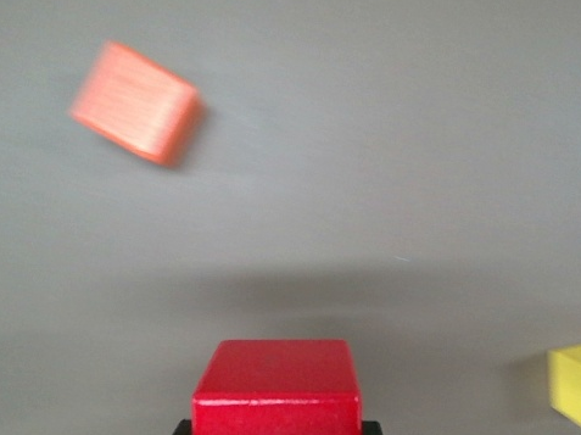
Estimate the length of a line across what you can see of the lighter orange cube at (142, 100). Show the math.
Actual size ≈ 5.0 cm
Endpoints: (118, 144), (162, 67)
Apparent size = √((162 - 118)² + (144 - 67)²) = 89 px
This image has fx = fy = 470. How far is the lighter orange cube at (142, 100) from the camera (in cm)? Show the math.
Depth = focal length · actual size / apparent size = 470 · 5.0 / 89 = 26.4 cm
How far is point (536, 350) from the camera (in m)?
0.37
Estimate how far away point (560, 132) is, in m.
0.34
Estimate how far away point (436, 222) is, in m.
0.34
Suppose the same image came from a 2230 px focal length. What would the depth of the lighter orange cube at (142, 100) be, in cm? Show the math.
Depth = focal length · actual size / apparent size = 2230 · 5.0 / 89 = 125.3 cm
